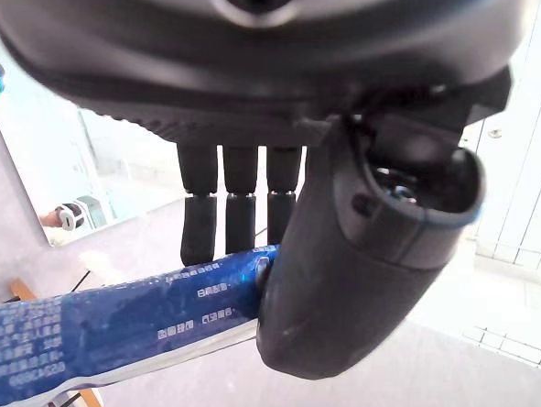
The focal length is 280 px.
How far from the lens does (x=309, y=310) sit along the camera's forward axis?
0.07m

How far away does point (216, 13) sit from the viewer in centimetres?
4.1

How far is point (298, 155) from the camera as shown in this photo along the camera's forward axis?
0.450 feet

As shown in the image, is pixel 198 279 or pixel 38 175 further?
pixel 38 175

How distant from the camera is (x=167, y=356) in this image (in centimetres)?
9.2

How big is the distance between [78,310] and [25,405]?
2.7 cm

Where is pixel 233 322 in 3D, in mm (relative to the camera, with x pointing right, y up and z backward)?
(-14, -45, -101)

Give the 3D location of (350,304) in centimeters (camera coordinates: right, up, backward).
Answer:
(1.8, -2.3, -6.0)

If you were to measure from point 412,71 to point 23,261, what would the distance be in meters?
0.54

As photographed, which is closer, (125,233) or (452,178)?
(452,178)

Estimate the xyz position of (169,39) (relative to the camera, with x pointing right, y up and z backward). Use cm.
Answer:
(-1.5, 2.4, -4.3)

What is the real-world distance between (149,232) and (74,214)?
15.0 cm

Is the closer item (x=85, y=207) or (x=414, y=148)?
(x=414, y=148)

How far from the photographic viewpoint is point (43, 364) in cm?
7.6

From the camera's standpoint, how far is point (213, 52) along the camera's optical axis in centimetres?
4.4

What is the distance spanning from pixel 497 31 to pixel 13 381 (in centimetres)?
13.2

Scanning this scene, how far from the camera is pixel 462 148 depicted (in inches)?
2.14

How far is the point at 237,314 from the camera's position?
102 mm

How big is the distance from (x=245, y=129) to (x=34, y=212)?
0.49 m

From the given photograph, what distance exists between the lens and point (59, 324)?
3.27 inches

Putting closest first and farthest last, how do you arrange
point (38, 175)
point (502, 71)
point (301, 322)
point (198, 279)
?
point (502, 71) → point (301, 322) → point (198, 279) → point (38, 175)

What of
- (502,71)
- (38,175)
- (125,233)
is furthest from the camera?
(125,233)

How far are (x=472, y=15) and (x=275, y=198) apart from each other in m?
0.12
